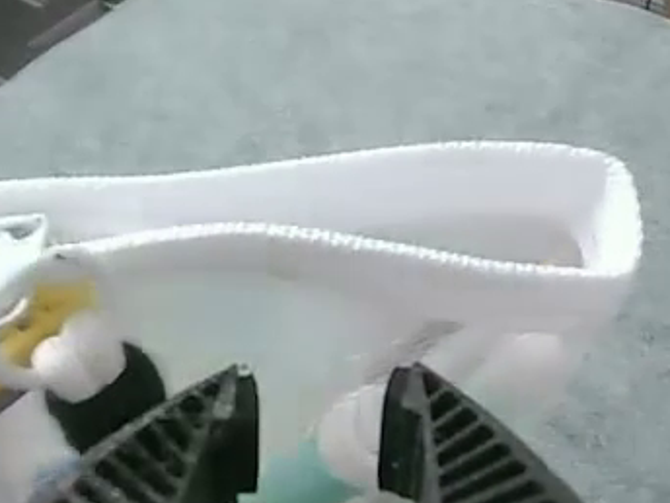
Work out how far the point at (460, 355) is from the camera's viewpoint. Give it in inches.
Roughly 6.4 inches.
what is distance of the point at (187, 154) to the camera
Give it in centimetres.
Roughly 58.9 centimetres.
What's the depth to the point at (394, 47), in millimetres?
Roughly 613 millimetres.
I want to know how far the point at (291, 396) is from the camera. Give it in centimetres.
Roughly 16.9 centimetres.
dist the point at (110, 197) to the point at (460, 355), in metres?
Roughly 0.069 metres.
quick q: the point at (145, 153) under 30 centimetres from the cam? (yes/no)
No.
